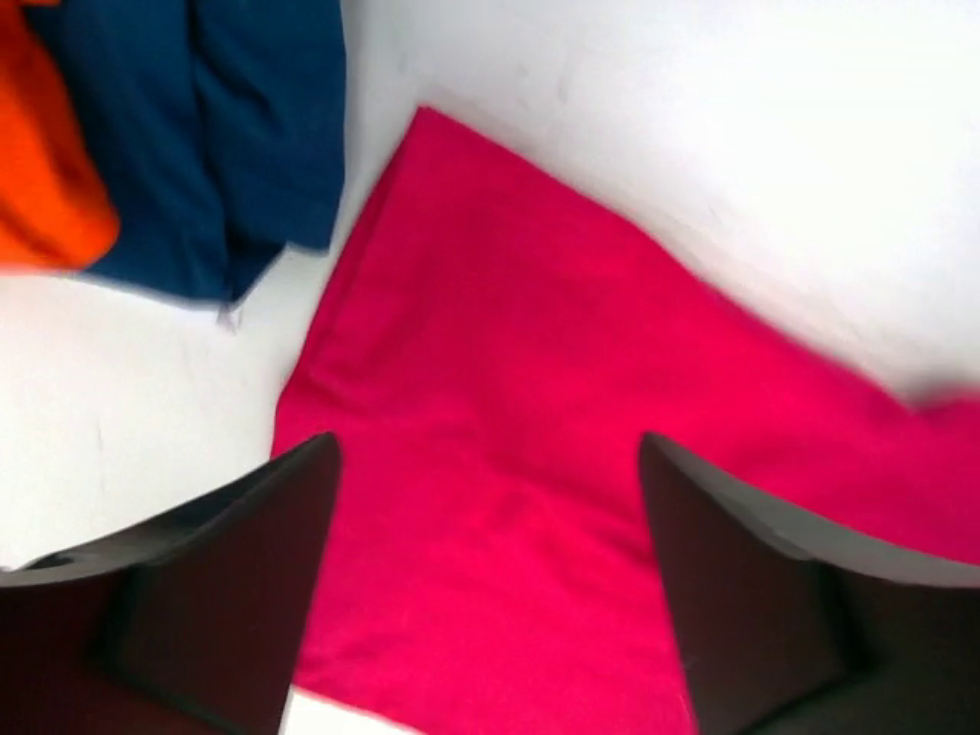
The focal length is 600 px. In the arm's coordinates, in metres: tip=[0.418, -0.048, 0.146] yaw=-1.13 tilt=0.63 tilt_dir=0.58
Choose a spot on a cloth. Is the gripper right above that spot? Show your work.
Cloth: at (501, 337)
Where the gripper would land: (521, 339)
Offset right in the picture: about -0.009 m
Offset up in the picture: about 0.001 m
Picture right, in the arm's axes = (cos(yaw), sin(yaw)) = (cos(-1.13), sin(-1.13)) = (0.427, -0.904)
Picture up, in the arm's axes = (-sin(yaw), cos(yaw)) = (0.904, 0.427)
Move = offset right * picture right + offset up * picture up = -0.009 * (0.427, -0.904) + 0.001 * (0.904, 0.427) = (-0.003, 0.009) m
New position = tip + move = (0.418, -0.048) + (-0.003, 0.009) = (0.415, -0.039) m
Distance to move = sqrt((-0.003)^2 + 0.009^2) = 0.009 m
Lined up (within 0.02 m)? 0.009 < 0.02, so yes
